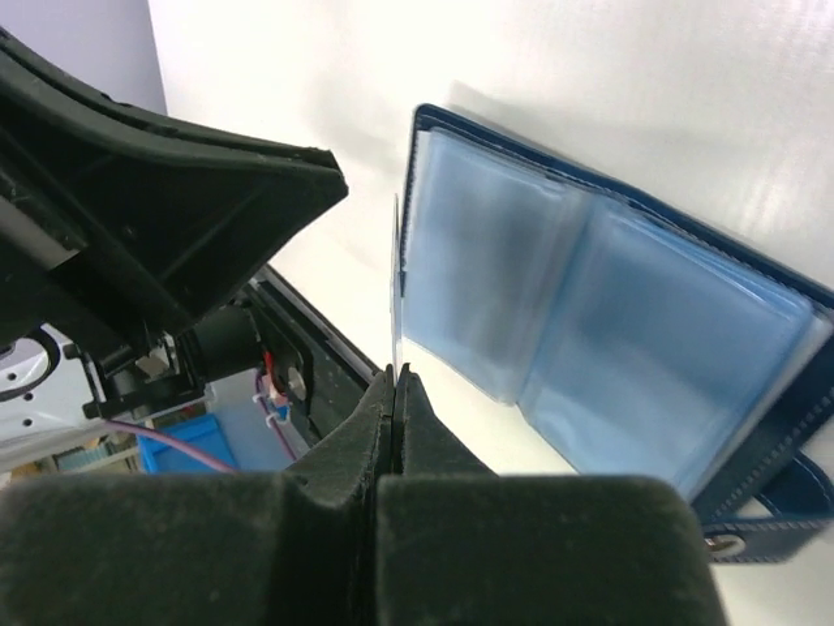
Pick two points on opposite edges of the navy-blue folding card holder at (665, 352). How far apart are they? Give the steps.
Physical size ≈ 15.6 cm
Edge pixels: (400, 228), (805, 442)
Apparent size = √((805 - 400)² + (442 - 228)²) = 458 px
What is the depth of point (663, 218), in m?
0.146
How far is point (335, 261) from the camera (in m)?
0.325
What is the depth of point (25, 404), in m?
0.358
